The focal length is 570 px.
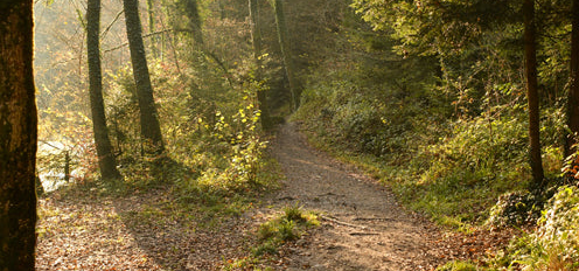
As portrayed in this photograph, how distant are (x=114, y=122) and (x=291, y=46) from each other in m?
15.5

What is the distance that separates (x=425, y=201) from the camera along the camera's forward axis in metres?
11.9

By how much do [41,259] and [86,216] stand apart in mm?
3187

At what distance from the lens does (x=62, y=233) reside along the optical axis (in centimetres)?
1153

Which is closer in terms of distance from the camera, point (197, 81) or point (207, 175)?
point (207, 175)

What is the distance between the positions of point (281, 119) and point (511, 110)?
15047 mm

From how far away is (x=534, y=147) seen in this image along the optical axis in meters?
9.53

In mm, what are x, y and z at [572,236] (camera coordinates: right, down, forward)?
(3221, 1151, 6371)

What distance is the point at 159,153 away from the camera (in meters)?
16.4

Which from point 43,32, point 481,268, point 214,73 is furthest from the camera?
point 43,32

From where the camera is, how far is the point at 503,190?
10.8 meters

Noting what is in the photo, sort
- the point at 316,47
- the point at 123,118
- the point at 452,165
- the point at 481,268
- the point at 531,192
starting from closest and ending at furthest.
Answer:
the point at 481,268 < the point at 531,192 < the point at 452,165 < the point at 123,118 < the point at 316,47

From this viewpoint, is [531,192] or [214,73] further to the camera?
[214,73]

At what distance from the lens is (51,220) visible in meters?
12.6

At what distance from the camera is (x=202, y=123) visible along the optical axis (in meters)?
17.7

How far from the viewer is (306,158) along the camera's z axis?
19.3 m

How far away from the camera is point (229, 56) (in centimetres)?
2508

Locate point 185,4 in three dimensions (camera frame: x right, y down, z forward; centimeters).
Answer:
(-387, -484, 2155)

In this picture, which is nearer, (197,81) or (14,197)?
(14,197)

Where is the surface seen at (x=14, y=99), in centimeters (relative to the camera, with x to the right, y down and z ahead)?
(-192, -24, 403)

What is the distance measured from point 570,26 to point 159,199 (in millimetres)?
9696

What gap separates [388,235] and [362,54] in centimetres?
1138

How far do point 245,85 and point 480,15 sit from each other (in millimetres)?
12220
